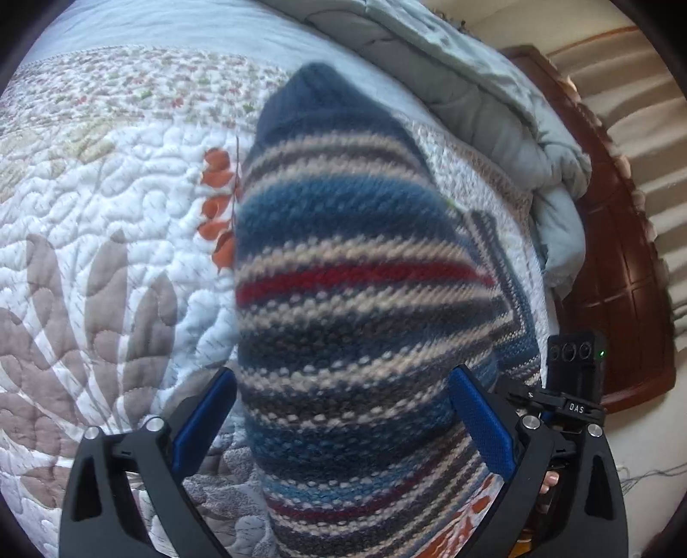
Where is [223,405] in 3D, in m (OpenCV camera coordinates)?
(-0.049, 0.046, 0.093)

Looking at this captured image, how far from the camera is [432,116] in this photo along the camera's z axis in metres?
0.42

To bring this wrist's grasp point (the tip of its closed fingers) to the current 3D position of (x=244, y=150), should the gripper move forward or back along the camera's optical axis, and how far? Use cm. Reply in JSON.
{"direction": "forward", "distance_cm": 4.0}

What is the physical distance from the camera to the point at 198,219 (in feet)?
0.46

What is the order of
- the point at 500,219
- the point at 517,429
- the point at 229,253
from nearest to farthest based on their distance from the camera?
1. the point at 517,429
2. the point at 229,253
3. the point at 500,219

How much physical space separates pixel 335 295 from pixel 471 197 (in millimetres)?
387

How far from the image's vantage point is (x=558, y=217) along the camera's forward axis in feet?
1.60

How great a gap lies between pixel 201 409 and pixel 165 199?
127 mm

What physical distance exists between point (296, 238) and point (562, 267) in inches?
26.84

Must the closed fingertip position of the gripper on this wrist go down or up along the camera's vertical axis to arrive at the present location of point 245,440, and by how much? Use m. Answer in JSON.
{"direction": "down", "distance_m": 0.037}

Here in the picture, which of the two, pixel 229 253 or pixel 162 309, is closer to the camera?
pixel 162 309

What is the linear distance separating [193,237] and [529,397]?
9.85 inches

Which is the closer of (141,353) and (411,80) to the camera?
(141,353)

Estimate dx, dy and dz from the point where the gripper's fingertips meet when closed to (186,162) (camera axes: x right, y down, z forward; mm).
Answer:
(-107, -124, 11)

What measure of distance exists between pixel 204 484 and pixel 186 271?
11.1 centimetres

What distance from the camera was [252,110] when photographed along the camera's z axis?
0.609 ft

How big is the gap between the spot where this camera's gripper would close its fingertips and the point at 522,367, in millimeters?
163

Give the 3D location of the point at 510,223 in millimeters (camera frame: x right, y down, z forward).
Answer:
(369, -151, 481)

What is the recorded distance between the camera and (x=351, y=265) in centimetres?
9.1

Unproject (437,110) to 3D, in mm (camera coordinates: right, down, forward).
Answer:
(198, -381, 429)

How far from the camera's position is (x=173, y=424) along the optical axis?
65 millimetres

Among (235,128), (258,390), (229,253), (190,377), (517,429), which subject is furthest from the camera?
(235,128)

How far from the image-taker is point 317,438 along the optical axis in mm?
81

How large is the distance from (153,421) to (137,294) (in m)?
0.07

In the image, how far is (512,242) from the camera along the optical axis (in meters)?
0.46

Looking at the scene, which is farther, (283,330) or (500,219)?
(500,219)

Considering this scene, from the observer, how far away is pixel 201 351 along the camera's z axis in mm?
120
